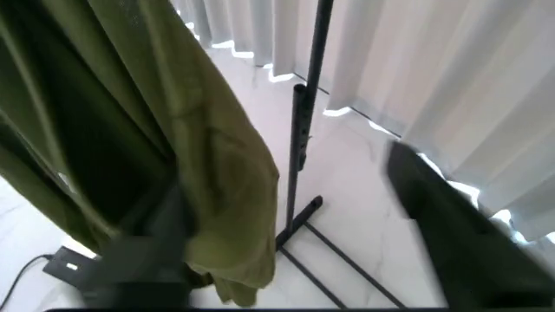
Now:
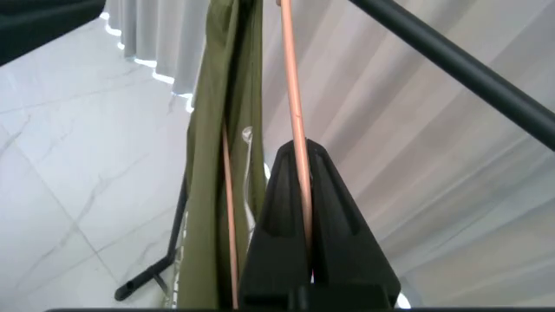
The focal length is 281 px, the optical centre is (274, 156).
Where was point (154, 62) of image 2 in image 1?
[231, 42]
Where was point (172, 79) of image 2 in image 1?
[251, 53]
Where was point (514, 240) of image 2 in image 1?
out of view
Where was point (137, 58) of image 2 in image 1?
[214, 43]
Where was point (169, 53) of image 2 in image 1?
[242, 27]
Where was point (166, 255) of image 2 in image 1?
[286, 226]
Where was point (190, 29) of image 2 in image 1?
out of view
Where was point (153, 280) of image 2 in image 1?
[280, 251]
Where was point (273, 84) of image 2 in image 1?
[360, 24]
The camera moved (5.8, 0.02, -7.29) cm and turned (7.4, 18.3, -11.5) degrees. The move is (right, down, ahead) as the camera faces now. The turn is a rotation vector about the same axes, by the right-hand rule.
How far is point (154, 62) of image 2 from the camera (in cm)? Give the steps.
Match in image 1: (231, 42)
Lens distortion: small
Without the rotation = (231, 42) rotated by (-7.4, -18.3, 11.5) degrees = (158, 58)
Shift in x = 158 - 154 = 4 px, too small to triangulate
Depth ≈ 177.7 cm
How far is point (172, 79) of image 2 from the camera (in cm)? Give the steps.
Match in image 1: (251, 53)
Lens distortion: small
Without the rotation = (251, 53) rotated by (-7.4, -18.3, 11.5) degrees = (177, 75)
Shift in x = 177 - 172 = 5 px, too small to triangulate
Depth ≈ 176.3 cm
